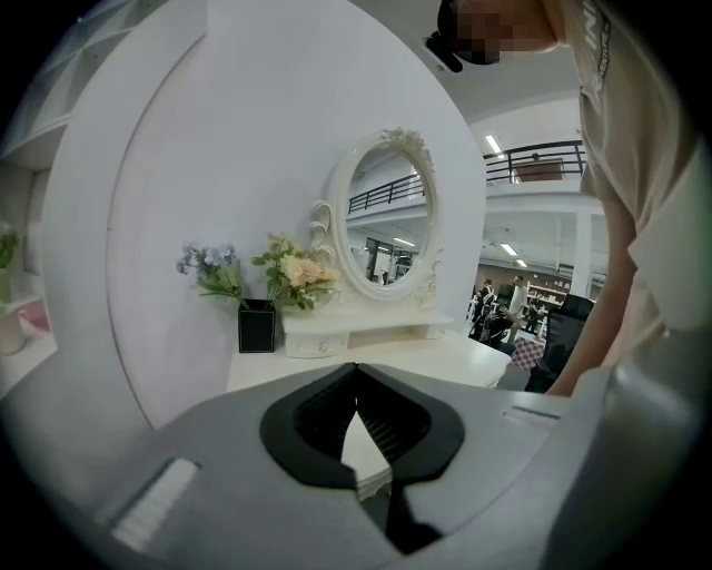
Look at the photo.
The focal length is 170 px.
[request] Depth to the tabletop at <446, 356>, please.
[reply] 542 millimeters
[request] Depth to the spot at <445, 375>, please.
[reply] 425 millimeters
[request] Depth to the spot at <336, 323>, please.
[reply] 463 millimeters
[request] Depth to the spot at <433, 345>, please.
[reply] 631 millimeters
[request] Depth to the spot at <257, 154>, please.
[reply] 387 millimeters
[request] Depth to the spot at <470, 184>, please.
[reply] 901 millimeters
